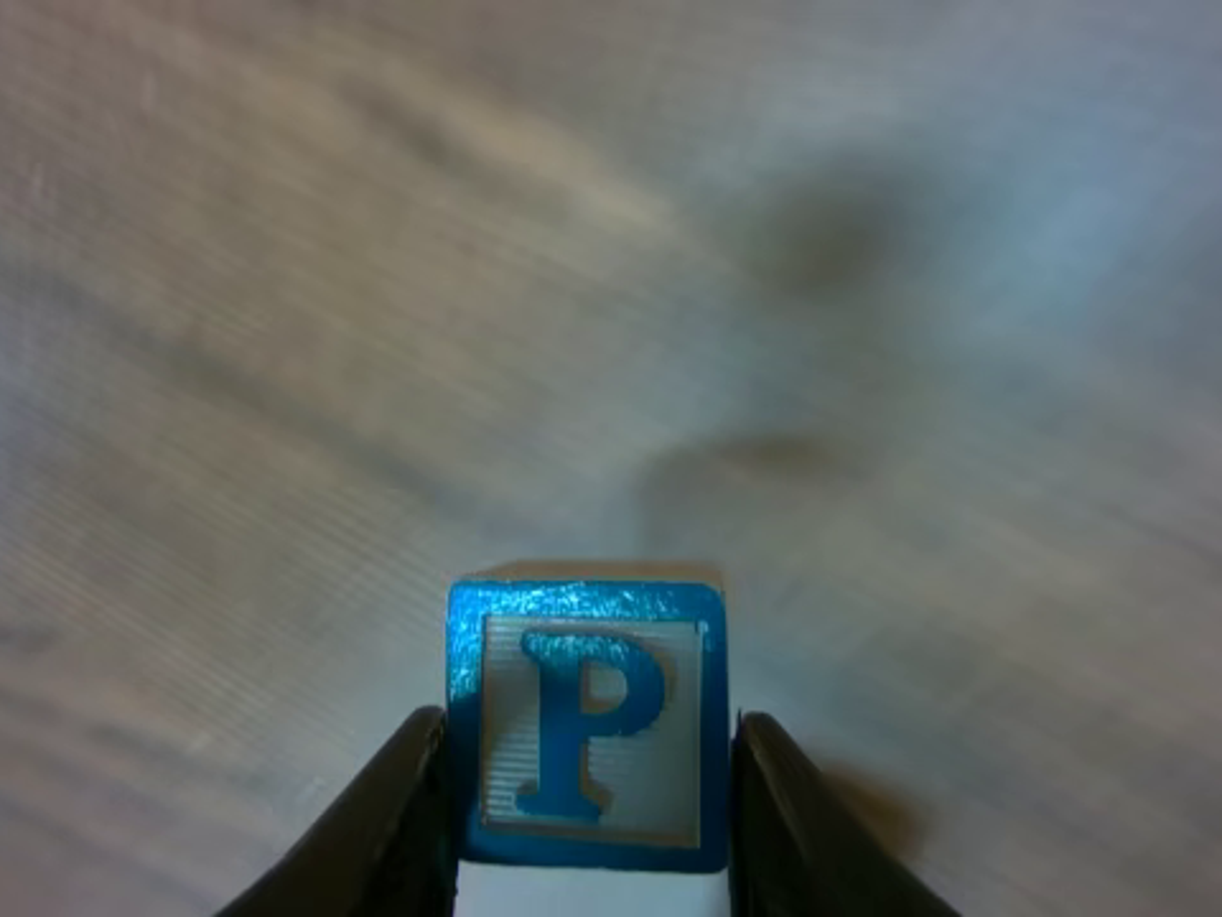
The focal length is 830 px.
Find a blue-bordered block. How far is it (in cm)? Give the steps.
Pixel: (589, 658)
Endpoints: (588, 582), (588, 864)
Apparent span = 864 - 582 = 282 px
Real span ≈ 3.0 cm
Depth = focal length · real span / apparent span = 830 · 3.0 / 282 = 8.8 cm
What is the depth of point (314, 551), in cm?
18.7
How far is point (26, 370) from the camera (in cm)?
20.2
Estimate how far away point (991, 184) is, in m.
0.14
